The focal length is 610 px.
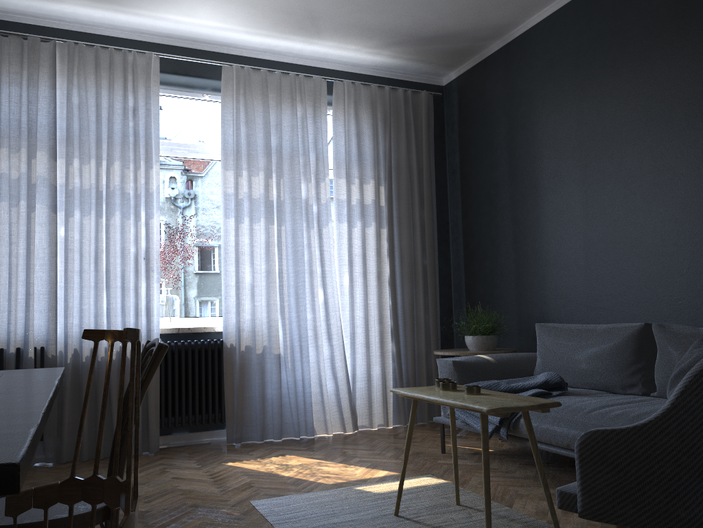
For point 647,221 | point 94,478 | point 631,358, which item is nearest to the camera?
point 94,478

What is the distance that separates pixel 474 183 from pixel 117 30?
2.98m

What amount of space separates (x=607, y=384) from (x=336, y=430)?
2.10m

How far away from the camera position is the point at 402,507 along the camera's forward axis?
2751mm

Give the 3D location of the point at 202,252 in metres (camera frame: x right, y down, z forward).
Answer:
(-1.16, -0.16, 4.74)

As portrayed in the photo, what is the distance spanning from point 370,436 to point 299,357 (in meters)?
0.78

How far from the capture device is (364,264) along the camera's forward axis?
4.84 metres

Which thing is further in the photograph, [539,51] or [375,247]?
[375,247]

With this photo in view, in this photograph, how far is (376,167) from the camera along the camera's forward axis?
16.2 feet

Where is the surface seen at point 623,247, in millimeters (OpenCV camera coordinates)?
(1647, -161, 3684)

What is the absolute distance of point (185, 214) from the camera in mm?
4711

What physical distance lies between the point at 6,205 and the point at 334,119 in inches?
95.6

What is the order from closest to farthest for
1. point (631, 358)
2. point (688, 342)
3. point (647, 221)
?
point (688, 342) < point (631, 358) < point (647, 221)

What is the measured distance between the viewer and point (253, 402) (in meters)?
4.41

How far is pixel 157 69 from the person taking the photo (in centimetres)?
433

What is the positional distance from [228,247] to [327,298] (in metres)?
0.83

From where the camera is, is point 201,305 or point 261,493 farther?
point 201,305

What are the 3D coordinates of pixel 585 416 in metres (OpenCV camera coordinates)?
(1.08, 0.65, 2.80)

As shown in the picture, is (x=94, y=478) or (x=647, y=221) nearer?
(x=94, y=478)

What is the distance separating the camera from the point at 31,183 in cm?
393

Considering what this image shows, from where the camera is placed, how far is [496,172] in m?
4.83

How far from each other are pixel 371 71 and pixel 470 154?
1.11m

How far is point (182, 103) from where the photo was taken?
478 centimetres
